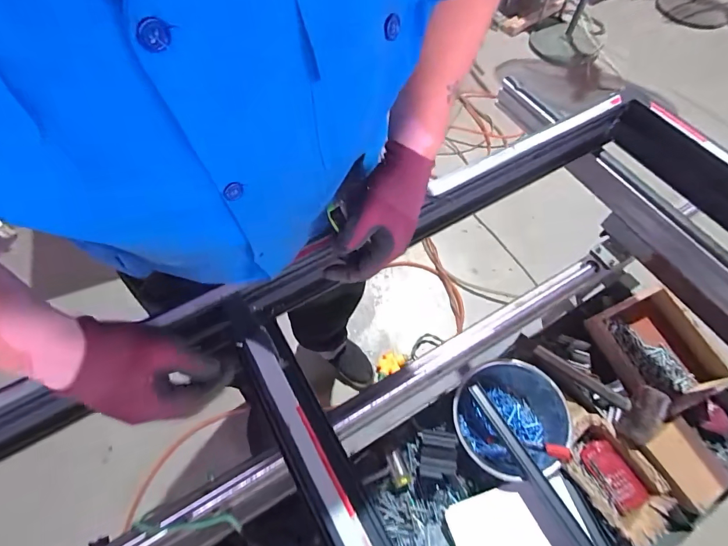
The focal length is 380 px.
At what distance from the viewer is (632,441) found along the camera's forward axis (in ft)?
2.275

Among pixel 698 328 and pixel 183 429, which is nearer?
pixel 698 328

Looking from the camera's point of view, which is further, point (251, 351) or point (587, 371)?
point (587, 371)

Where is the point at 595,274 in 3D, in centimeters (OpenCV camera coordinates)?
(44.8, 0.3, 73.1)

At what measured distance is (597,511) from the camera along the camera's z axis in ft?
2.117

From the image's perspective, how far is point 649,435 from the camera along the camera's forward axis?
68.3 cm

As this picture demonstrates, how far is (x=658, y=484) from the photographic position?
66.4 cm

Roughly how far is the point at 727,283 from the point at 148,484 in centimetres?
159.1

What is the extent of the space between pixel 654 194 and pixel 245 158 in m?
0.708

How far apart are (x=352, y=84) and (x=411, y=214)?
187 millimetres

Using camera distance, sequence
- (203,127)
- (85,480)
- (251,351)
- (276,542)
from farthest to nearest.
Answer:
(85,480) → (276,542) → (251,351) → (203,127)

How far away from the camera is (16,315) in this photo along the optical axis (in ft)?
0.953

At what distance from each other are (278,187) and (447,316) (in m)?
1.300

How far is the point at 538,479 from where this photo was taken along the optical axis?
638 millimetres

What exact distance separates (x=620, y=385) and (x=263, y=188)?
2.656ft

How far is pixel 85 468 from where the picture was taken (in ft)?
4.037

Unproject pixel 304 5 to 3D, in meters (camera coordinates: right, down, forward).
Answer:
(-0.031, -0.140, 0.199)

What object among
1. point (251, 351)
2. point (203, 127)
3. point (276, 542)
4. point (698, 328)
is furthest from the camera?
point (698, 328)

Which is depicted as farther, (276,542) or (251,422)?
(251,422)

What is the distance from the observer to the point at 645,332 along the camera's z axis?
840 millimetres

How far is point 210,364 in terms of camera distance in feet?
1.279

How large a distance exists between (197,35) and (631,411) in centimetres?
85.6

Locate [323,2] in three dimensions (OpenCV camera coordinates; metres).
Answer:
(-0.021, -0.144, 0.203)
